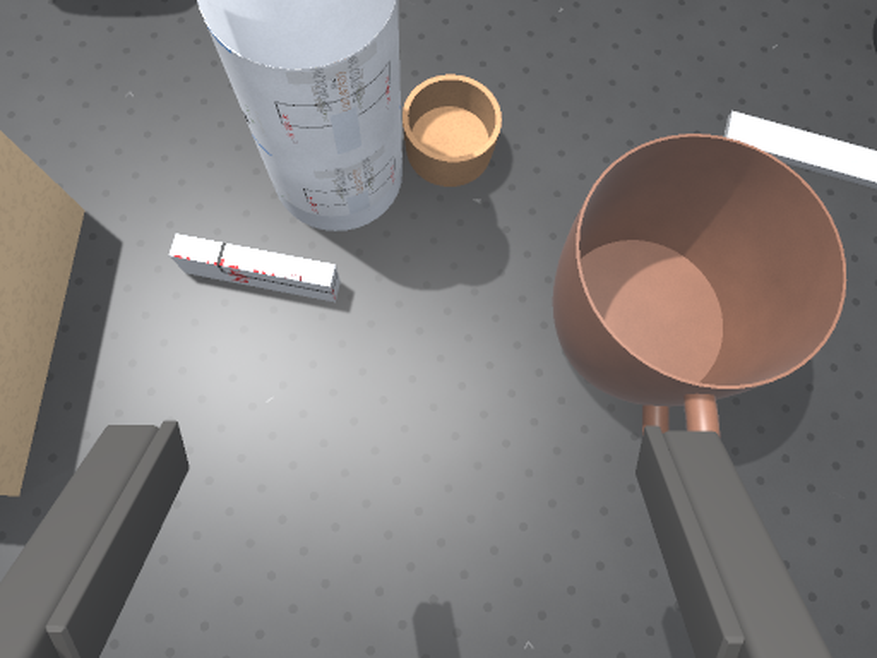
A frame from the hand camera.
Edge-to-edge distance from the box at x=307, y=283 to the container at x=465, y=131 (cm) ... 6.0
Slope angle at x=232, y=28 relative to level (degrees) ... 90
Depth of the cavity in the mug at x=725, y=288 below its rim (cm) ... 7.2
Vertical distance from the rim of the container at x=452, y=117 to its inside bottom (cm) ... 1.9
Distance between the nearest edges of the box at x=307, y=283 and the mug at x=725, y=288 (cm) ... 8.7
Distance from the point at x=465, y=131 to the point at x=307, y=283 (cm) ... 10.3
